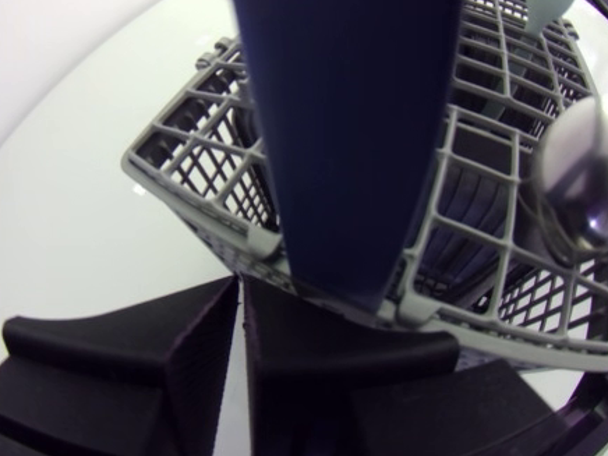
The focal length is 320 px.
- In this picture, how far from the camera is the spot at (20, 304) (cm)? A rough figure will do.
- Approximately 19 cm
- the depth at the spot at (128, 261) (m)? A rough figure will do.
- Approximately 0.20 m
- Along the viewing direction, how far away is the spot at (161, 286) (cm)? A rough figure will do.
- Approximately 19 cm
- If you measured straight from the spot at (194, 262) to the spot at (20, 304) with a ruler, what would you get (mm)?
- Approximately 184 mm
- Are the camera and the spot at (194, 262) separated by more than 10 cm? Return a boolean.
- True
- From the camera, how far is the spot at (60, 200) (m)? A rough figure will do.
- Approximately 0.24 m
